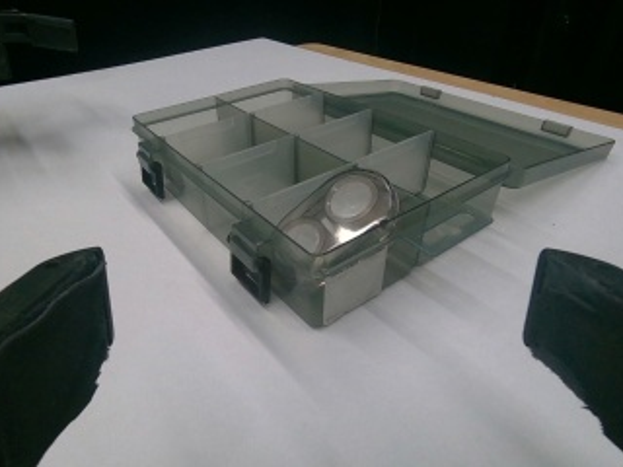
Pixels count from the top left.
The camera sees the box @ (x=306, y=166) at a depth of 10in.
Seen from the camera, of pixel (x=143, y=432) and pixel (x=483, y=368) the further one is pixel (x=483, y=368).
The estimated depth of pixel (x=563, y=82) from the camera is 49in.
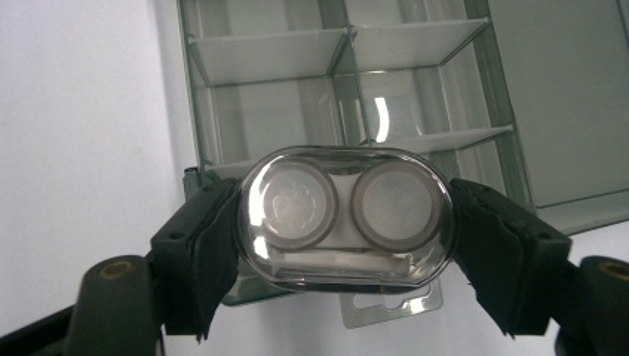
The camera sees pixel (x=519, y=292) at a depth of 3in.
Seen from the camera, of pixel (x=519, y=169) and pixel (x=628, y=153) the further one is pixel (x=628, y=153).
The estimated depth of pixel (x=51, y=120) from the camera is 6in.
